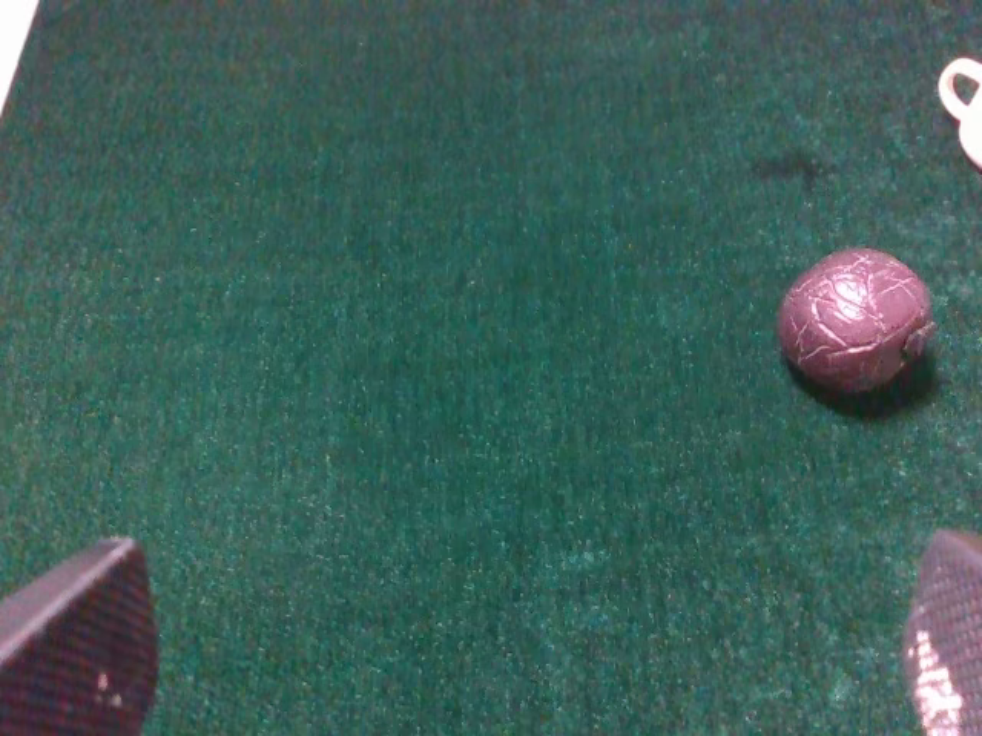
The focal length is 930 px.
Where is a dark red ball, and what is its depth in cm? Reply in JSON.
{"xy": [855, 318], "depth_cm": 37.8}
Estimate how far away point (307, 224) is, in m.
0.464
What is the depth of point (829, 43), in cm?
53.9
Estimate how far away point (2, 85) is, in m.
0.515
